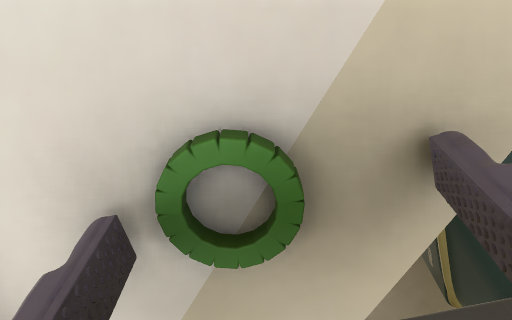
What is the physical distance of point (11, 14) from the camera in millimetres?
138

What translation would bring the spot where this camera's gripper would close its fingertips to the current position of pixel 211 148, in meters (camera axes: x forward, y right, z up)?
(-0.007, -0.021, 0.018)

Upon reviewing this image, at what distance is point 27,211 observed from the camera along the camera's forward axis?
168mm

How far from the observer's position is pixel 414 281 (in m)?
1.173

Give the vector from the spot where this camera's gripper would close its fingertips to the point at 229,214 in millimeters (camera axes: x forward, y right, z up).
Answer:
(15, -16, -7)

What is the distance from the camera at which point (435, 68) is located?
0.469ft

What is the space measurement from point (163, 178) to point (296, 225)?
0.051 metres

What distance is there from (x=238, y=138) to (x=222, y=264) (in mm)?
52

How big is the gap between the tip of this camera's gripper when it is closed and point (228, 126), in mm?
31

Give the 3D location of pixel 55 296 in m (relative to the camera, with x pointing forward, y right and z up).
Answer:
(0.116, -0.054, -0.037)

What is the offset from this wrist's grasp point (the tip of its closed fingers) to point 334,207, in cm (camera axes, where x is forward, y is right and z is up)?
(1.3, 2.4, -0.4)

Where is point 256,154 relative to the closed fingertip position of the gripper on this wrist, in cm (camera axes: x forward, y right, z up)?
(-0.6, -0.6, 1.6)

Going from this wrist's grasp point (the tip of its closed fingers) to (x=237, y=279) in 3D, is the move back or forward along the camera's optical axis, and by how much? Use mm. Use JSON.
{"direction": "forward", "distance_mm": 28}

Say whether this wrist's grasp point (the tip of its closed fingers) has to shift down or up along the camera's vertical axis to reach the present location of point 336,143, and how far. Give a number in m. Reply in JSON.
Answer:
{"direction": "up", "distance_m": 0.020}

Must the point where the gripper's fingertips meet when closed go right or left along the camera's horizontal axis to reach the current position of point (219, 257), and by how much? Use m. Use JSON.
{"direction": "left", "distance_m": 0.020}

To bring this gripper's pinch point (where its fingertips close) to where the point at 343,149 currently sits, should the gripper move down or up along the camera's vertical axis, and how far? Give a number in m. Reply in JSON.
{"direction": "up", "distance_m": 0.018}

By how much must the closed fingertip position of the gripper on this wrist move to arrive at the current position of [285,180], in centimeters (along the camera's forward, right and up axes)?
(-0.2, 0.4, 0.7)

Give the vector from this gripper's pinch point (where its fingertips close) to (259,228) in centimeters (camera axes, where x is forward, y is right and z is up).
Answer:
(1.5, -0.5, -1.2)

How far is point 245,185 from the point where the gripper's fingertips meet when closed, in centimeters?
1.5

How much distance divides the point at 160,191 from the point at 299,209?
0.165ft
